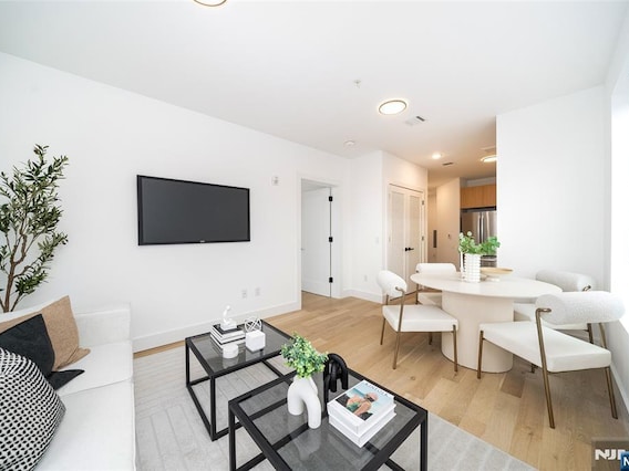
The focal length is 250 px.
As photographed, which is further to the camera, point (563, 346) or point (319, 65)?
point (319, 65)

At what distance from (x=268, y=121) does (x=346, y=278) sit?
3033mm

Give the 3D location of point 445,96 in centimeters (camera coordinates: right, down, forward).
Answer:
(136, -144, 260)

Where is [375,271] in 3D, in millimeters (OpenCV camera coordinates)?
(1074, 632, 4373)

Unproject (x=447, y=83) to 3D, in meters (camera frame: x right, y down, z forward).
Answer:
(1.26, -1.44, 2.37)

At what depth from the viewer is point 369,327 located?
314 centimetres

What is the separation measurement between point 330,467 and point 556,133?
12.0 ft

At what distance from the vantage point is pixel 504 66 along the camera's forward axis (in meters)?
2.16

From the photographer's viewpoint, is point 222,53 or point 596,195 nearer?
point 222,53

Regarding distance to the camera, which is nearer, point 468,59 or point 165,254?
point 468,59

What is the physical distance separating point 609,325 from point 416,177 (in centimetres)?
363

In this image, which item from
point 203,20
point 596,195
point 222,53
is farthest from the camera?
point 596,195

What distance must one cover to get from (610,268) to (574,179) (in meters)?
0.99

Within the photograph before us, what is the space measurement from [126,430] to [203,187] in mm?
2315

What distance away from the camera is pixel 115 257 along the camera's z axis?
2333 mm

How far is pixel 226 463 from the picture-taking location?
1.28 m

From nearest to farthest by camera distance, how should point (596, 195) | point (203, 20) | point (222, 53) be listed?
point (203, 20)
point (222, 53)
point (596, 195)

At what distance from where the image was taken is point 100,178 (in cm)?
226

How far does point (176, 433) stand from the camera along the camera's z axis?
1.47m

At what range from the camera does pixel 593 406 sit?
174 cm

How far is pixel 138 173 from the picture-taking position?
8.06 ft

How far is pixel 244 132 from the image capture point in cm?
325

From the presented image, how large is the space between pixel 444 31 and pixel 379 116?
126 centimetres
